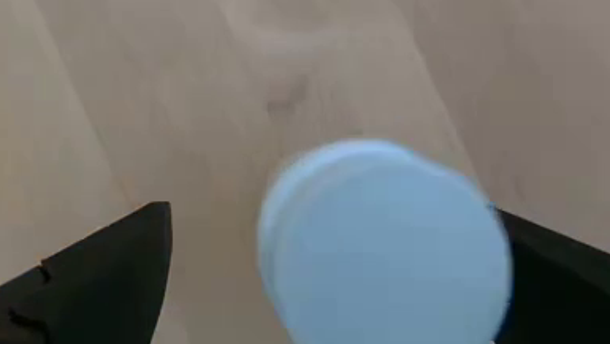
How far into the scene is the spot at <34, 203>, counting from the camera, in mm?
135

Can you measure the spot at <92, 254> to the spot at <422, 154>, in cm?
9.5

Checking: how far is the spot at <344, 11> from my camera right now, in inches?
5.5

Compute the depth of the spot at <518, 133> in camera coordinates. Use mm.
145

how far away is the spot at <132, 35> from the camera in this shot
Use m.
0.136

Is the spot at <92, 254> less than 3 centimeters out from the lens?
No

